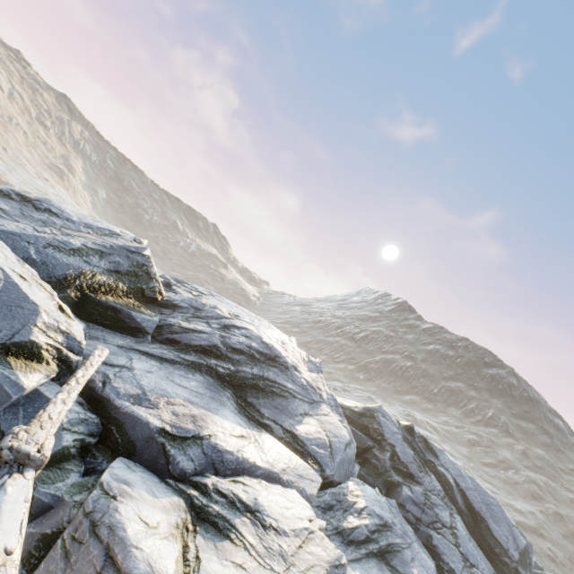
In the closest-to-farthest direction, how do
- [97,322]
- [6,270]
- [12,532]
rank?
[12,532]
[6,270]
[97,322]

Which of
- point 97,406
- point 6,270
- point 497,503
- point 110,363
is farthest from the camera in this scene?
point 497,503

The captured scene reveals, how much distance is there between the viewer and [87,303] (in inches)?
487

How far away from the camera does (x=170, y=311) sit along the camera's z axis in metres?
16.7

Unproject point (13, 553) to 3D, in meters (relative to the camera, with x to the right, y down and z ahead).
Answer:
(-3.56, 3.46, 3.72)

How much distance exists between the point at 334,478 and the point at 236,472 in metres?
6.33

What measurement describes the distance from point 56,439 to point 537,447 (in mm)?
97182

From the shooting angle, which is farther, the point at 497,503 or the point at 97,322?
the point at 497,503

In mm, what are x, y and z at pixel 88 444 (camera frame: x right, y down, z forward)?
(-5965, 4726, 8617)

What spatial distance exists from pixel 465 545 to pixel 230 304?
20.5 m

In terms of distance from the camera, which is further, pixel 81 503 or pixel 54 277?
pixel 54 277

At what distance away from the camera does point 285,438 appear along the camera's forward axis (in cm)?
1349

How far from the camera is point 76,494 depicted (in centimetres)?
704

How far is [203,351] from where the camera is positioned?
14.6m

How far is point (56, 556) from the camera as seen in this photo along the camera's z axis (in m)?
5.68

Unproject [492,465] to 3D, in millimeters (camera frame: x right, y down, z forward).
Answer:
(39333, 34192, 54844)

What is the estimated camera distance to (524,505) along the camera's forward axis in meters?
45.3

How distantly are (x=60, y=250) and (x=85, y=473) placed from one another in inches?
317

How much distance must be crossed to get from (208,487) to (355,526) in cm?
815

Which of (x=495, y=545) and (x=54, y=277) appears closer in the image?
(x=54, y=277)

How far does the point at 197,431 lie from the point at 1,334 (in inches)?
238

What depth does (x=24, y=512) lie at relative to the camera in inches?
165

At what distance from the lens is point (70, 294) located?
11.7 m
